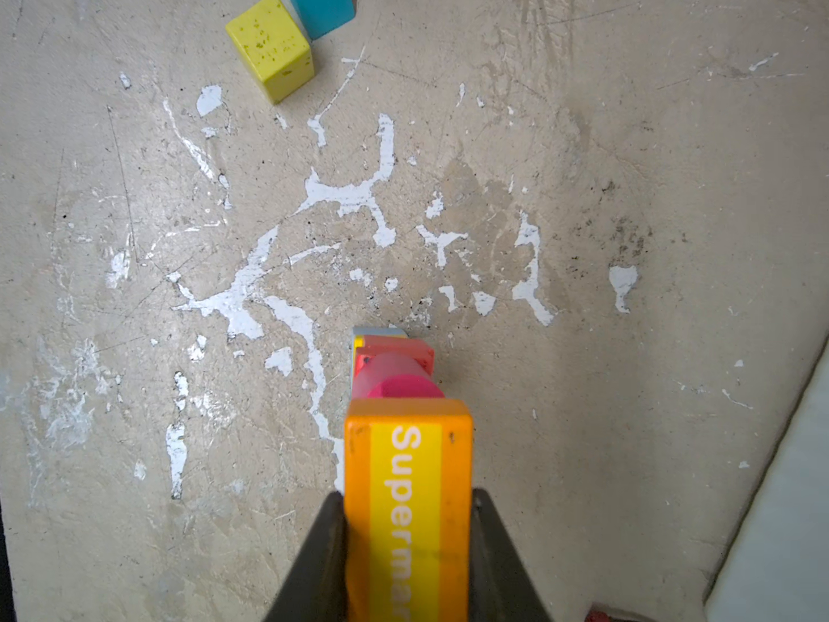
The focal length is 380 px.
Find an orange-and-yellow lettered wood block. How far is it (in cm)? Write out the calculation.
Pixel: (406, 438)
Endpoints: (346, 518), (469, 520)
Span in pixels = √((469 − 346)² + (520 − 518)²) = 123 px
Real span ≈ 2.6 cm
Depth = focal length × real span ÷ span in pixels = 380 × 2.6 ÷ 123 = 8.0 cm
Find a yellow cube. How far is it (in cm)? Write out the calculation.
Pixel: (266, 36)
Endpoints: (247, 66), (299, 31)
Span in pixels = √((299 − 247)² + (66 − 31)²) = 63 px
Real span ≈ 3.0 cm
Depth = focal length × real span ÷ span in pixels = 380 × 3.0 ÷ 63 = 18.1 cm
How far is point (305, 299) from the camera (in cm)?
22.5
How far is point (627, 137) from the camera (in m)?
0.251
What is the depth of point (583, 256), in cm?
25.1
